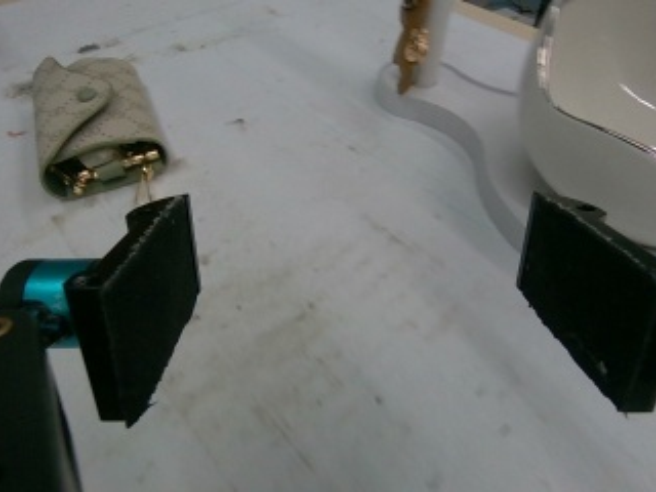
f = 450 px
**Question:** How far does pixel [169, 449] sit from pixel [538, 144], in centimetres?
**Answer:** 18.0

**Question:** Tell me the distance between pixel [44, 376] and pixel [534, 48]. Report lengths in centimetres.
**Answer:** 20.5

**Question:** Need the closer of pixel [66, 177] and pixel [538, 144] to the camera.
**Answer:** pixel [538, 144]

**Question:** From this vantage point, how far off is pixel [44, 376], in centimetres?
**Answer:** 5.7

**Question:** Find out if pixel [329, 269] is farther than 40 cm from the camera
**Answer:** no

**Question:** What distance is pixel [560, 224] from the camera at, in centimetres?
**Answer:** 9.6

